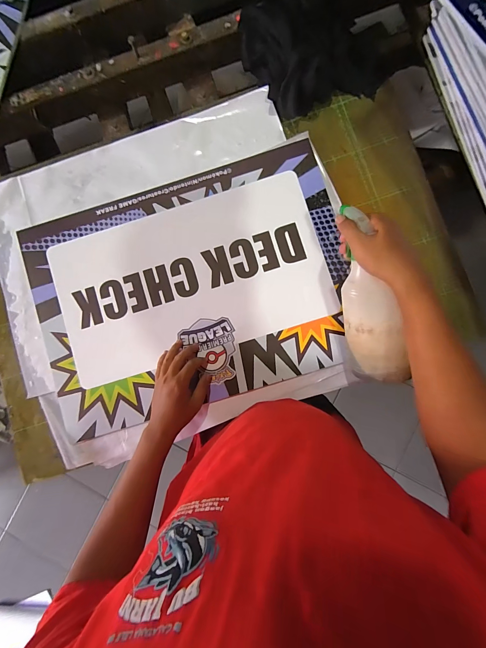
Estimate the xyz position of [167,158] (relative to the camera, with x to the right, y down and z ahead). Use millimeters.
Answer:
(-149, -327, 545)

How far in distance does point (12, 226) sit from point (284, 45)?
61.0 cm

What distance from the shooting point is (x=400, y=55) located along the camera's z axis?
0.53 metres

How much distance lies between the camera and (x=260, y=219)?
51.7cm

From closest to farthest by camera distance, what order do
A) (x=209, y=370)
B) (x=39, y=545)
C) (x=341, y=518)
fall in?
(x=341, y=518), (x=209, y=370), (x=39, y=545)

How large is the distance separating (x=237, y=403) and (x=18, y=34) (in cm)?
80.0

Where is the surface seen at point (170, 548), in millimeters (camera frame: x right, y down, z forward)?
(-60, 186, 230)

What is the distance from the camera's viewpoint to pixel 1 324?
0.54m

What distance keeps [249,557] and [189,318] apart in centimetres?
37.5

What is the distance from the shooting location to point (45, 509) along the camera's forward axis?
1450mm

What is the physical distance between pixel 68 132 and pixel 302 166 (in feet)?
3.94

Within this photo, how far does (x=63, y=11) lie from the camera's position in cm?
52.8

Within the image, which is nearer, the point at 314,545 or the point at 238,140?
the point at 314,545

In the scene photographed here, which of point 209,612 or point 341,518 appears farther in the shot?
point 341,518

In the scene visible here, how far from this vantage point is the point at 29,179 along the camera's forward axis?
1.799 ft

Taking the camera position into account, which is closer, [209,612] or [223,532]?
[209,612]

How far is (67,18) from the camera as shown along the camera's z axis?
20.80 inches

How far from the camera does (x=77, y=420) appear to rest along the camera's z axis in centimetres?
50.5

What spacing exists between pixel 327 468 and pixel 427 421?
138 mm

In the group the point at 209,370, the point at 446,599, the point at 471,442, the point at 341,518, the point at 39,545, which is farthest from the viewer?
the point at 39,545

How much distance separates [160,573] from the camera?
0.21 metres

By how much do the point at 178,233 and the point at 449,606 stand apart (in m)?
0.56

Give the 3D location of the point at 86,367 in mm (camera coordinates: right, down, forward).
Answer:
(-291, 80, 513)
